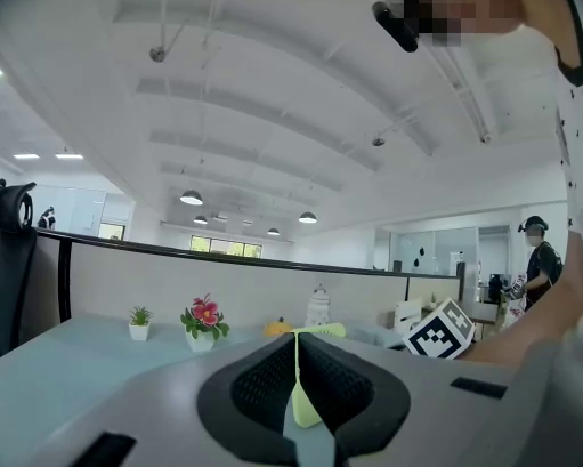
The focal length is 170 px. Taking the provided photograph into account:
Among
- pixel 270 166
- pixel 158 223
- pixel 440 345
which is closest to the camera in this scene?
pixel 440 345

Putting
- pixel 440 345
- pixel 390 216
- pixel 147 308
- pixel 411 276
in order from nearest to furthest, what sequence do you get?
pixel 440 345 → pixel 147 308 → pixel 411 276 → pixel 390 216

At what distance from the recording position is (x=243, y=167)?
4567 millimetres

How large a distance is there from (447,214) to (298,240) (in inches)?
202.89

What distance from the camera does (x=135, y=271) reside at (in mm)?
438

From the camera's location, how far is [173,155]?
3.887 metres

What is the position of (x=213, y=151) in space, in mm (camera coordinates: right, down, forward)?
(-1868, -2020, 3822)

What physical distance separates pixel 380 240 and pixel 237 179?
4937 millimetres

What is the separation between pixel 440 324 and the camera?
0.501 ft

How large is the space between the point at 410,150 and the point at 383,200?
1442 mm

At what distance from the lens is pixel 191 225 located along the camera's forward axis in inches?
226.72

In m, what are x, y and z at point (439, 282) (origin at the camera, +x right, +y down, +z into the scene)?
(1.450, 0.451, 1.322)

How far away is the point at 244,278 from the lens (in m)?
0.599

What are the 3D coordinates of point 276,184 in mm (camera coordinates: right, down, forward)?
(-472, -1573, 5420)

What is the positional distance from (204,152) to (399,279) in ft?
15.074

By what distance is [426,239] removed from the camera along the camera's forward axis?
4.335 metres

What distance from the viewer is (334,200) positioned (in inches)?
231.83

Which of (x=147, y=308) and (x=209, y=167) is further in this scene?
(x=209, y=167)

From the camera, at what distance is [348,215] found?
5270 mm

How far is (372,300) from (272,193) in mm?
5231

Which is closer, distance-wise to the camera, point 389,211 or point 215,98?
point 215,98

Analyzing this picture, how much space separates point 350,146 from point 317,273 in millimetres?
3887

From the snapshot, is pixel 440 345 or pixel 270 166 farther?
pixel 270 166
